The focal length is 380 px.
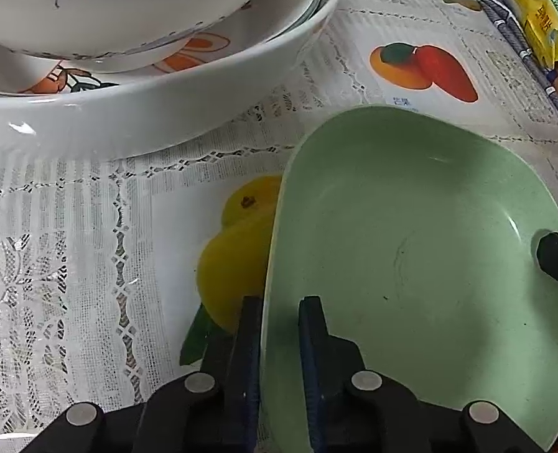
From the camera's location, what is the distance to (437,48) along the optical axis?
0.24 metres

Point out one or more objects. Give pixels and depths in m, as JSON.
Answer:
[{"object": "wide white bowl", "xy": [112, 121], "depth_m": 0.098}, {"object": "green dish", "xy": [417, 277], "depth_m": 0.149}, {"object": "fruit-print bowl", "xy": [224, 40], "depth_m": 0.172}]

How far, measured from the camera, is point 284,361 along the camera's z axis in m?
0.11

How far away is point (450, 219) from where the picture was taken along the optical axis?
0.16m

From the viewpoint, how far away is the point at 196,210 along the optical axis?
0.14 metres

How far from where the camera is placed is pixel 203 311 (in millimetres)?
129

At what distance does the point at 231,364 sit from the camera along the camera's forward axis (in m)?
0.09

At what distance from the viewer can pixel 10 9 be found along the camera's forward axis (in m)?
0.07

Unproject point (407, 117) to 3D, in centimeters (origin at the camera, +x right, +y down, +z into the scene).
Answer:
(5.1, -4.2, 14.0)

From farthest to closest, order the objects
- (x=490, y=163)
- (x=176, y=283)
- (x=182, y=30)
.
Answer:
(x=490, y=163), (x=176, y=283), (x=182, y=30)

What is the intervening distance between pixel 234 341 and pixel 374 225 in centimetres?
8.1

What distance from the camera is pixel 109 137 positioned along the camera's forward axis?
4.21 inches

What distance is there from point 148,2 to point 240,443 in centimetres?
11.0

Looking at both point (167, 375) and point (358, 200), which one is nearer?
point (167, 375)

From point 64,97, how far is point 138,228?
6.7cm

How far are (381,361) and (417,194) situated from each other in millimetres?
72

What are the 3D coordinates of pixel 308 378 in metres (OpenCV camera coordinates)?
(0.007, 0.035, 0.084)
